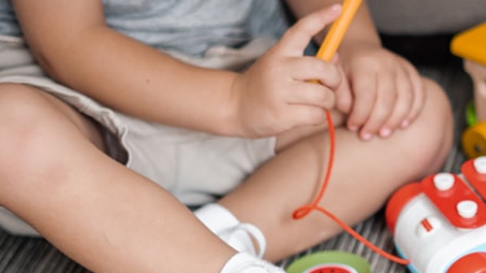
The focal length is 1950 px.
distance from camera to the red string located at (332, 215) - 131.0 cm
